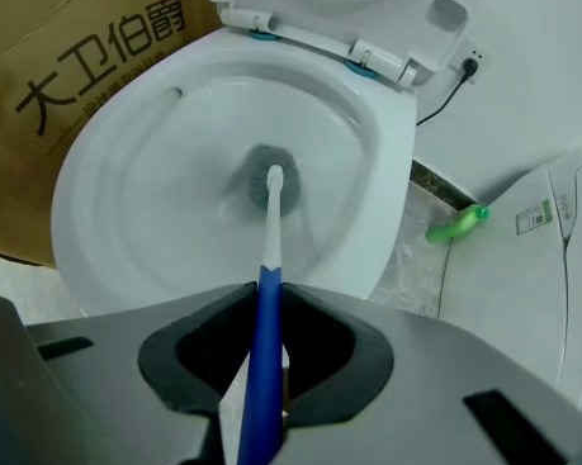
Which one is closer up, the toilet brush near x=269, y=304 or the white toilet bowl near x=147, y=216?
The toilet brush is the nearer one.
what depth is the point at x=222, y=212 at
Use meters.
Looks like 0.300 meters.
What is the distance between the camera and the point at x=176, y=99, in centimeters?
Somewhere near 20.9 centimeters.
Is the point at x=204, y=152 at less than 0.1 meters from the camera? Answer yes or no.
No.
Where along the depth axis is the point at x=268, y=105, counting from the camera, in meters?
Roughly 0.277 meters.
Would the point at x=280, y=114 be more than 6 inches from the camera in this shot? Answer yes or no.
Yes.
